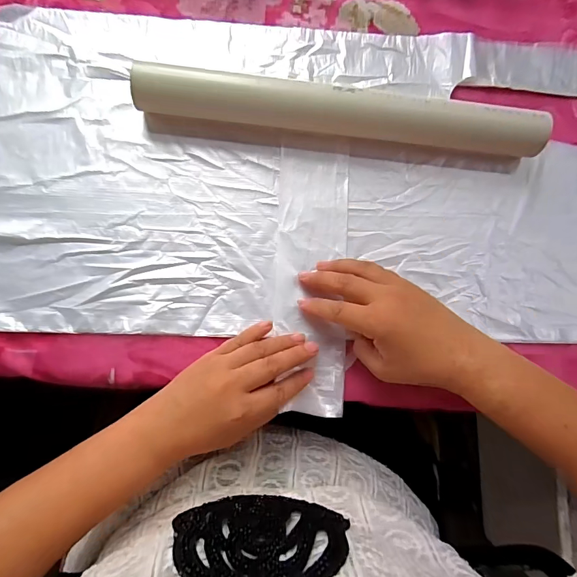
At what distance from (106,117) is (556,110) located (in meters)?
0.420

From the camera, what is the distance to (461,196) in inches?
14.37

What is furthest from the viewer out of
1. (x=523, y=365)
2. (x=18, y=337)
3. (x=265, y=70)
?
(x=265, y=70)

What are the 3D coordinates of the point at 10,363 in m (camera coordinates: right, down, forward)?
(-0.231, 0.063, 0.324)

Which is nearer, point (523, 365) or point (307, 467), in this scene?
point (523, 365)

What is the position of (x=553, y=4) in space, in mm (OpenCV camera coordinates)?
(263, -282, 387)

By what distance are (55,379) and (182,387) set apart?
12.1 centimetres

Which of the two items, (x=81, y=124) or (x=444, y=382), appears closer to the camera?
(x=444, y=382)

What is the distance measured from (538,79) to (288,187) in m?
0.267

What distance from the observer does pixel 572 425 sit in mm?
258

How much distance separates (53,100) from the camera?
0.345 meters

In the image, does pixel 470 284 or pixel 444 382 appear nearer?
pixel 444 382

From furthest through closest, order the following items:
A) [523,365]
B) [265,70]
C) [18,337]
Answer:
[265,70], [18,337], [523,365]

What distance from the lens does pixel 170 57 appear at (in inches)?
14.13

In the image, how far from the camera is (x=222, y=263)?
343 millimetres

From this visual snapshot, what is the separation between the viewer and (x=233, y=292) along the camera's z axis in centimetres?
34.0

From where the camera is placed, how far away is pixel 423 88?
1.218 ft

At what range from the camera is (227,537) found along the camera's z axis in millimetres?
226

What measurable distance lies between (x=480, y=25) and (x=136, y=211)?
376 millimetres

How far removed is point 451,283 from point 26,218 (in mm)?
375

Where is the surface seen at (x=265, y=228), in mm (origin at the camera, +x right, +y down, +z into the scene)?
(-20, -54, 348)

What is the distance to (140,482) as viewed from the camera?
0.933 feet

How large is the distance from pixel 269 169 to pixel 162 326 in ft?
0.551
